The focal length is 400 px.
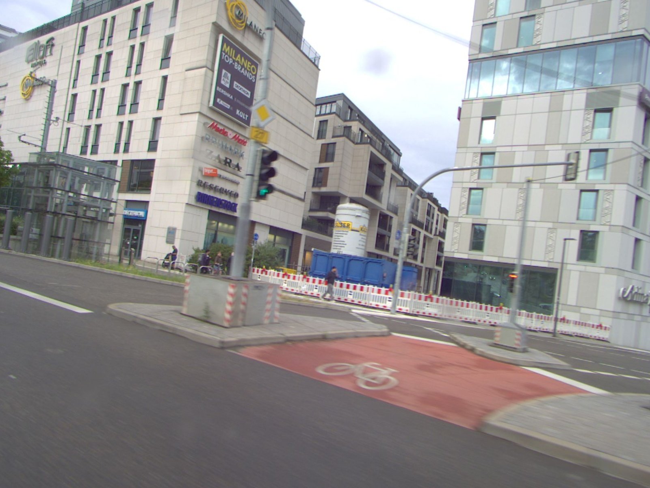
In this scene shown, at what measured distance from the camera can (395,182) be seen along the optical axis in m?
64.5

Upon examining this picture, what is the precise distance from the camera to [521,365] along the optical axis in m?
7.97

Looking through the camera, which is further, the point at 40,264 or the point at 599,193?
the point at 599,193

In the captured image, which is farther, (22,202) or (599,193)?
(599,193)

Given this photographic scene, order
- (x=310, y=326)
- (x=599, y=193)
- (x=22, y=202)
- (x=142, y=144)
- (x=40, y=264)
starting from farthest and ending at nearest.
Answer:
(x=142, y=144) → (x=599, y=193) → (x=22, y=202) → (x=40, y=264) → (x=310, y=326)

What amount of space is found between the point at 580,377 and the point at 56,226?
20.4 meters

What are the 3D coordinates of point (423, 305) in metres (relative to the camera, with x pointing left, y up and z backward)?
(-4.62, -2.79, -18.89)

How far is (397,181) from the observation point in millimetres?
64546

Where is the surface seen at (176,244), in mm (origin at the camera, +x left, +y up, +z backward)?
(10701, -9, -28809)

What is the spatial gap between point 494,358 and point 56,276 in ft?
39.3

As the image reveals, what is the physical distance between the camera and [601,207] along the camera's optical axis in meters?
28.9

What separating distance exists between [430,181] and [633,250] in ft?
71.1

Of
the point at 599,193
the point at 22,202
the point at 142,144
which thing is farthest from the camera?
the point at 142,144

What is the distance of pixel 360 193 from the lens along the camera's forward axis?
50102 mm

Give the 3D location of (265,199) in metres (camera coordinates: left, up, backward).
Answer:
(1.10, 0.80, -7.45)

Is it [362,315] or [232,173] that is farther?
[232,173]

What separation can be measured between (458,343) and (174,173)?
25705mm

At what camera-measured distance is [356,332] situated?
8.55 m

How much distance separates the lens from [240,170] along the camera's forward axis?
3315 cm

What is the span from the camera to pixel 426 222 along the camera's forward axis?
79.0m

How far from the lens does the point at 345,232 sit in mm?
27999

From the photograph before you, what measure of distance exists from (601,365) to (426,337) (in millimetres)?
4862

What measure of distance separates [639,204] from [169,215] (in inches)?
1363
